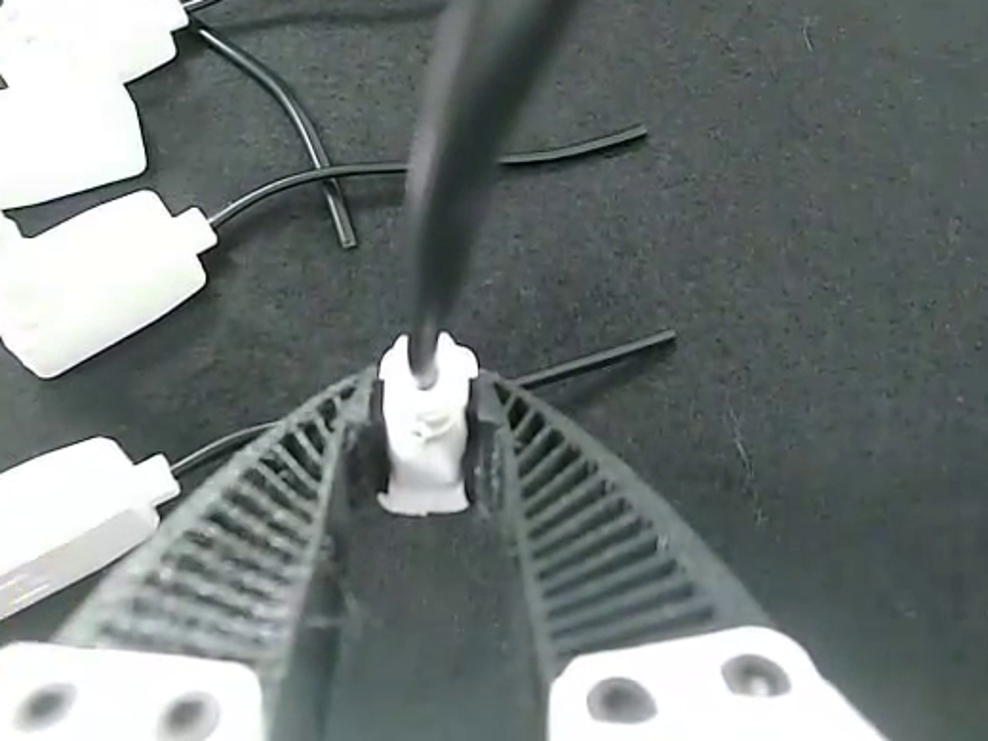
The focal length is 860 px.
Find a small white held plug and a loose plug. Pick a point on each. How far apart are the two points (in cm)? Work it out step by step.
Small white held plug: at (423, 444), depth ≈ 12.0 cm
Loose plug: at (19, 538), depth ≈ 17.4 cm
Offset in the image plane ≈ 9.0 cm
Depth offset = 17.4 - 12.0 = 5.4 cm
Total distance = sqrt(offset in the image plane^2 + depth offset^2) = sqrt(9.0^2 + 5.4^2) = 10.5 cm
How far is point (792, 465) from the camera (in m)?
0.210
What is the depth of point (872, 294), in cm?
23.2
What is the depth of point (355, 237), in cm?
24.2
